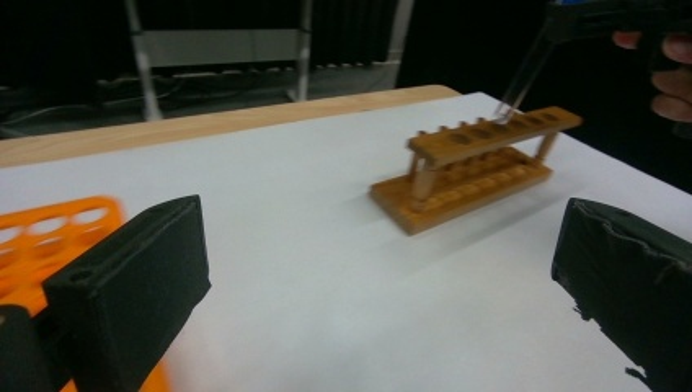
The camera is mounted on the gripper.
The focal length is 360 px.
From this vantage point, how far off is the point at column 632, row 172?
=> ~0.5 metres
As seen in the photo, which lies farther from the camera: the point at column 382, row 340 or the point at column 237, row 106?
=> The point at column 237, row 106
distance camera the point at column 273, row 93
=> ~2.1 metres
Say which is more distant from the camera: the point at column 276, row 329 or the point at column 57, row 111.
=> The point at column 57, row 111
Camera-to-point at column 239, row 93 range?
=> ~2.0 metres
I want to know how far the point at column 237, row 106 is from the point at column 276, row 329.
=> ~1.8 metres
